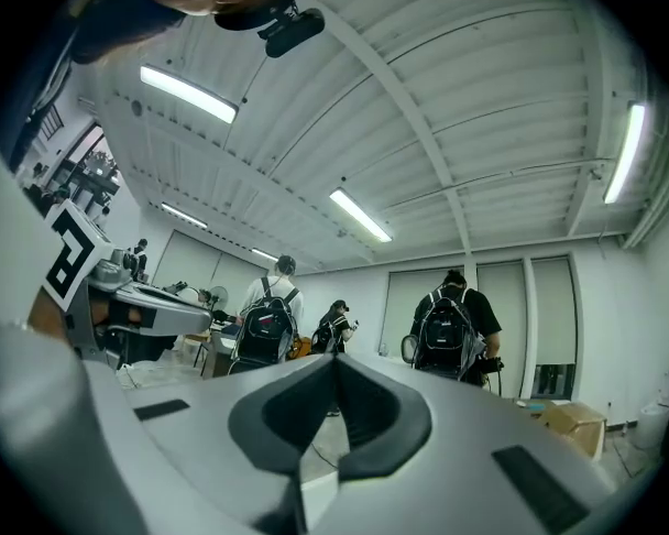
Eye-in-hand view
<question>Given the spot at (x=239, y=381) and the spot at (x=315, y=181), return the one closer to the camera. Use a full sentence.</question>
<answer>Of the spot at (x=239, y=381) and the spot at (x=315, y=181), the one in front from the camera's view is the spot at (x=239, y=381).</answer>
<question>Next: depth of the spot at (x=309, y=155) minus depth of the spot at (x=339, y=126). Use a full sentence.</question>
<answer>How much farther the spot at (x=309, y=155) is than the spot at (x=339, y=126) from the camera: 40 centimetres.</answer>
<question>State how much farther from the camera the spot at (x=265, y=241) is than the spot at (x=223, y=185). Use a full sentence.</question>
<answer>The front-to-back separation from the spot at (x=223, y=185) back to the spot at (x=265, y=241) is 159 centimetres.</answer>
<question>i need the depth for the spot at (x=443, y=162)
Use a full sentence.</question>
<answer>The camera's distance to the spot at (x=443, y=162) comes out to 132 centimetres.</answer>
